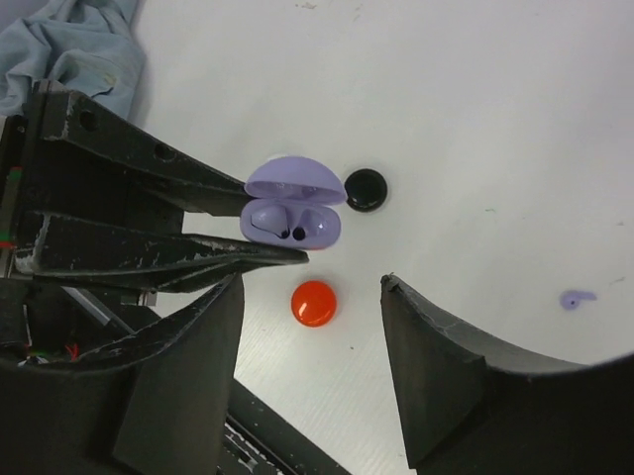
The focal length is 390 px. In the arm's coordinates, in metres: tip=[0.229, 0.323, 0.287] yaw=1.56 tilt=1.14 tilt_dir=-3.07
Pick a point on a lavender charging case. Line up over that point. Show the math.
Lavender charging case: at (295, 188)
Where the gripper would land: (360, 316)
Gap right in the picture ≈ -0.009 m
Gap up in the picture ≈ 0.043 m
Picture right, in the arm's axes = (cos(yaw), sin(yaw)) = (cos(1.56), sin(1.56)) = (0.011, 1.000)
Picture up, in the arm's axes = (-sin(yaw), cos(yaw)) = (-1.000, 0.011)
Move = gap right × picture right + gap up × picture up = -0.009 × (0.011, 1.000) + 0.043 × (-1.000, 0.011) = (-0.043, -0.009) m
New position = tip + move = (0.229, 0.323) + (-0.043, -0.009) = (0.186, 0.314) m
Distance to move = √((-0.043)² + (-0.009)²) = 0.044 m
Lined up to begin with (within 0.02 m)? 0.044 ≥ 0.02, so no
